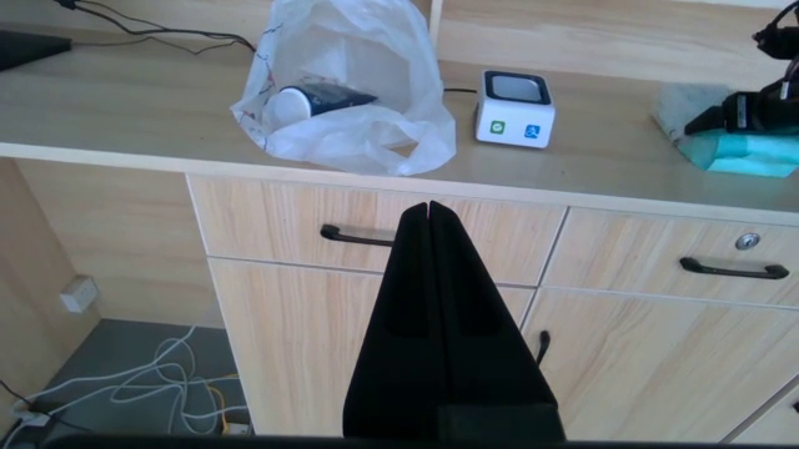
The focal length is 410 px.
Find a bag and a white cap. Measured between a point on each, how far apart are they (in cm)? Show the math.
Bag: at (353, 44), depth ≈ 64.6 cm
White cap: at (287, 110), depth ≈ 50.4 cm
Difference across the image ≈ 16.2 cm
Depth difference = 64.6 - 50.4 = 14.2 cm
Distance = √(difference across the image² + depth difference²) = √(16.2² + 14.2²) = 21.5 cm
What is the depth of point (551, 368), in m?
0.671
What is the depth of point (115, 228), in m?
1.154
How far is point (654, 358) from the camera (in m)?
0.648
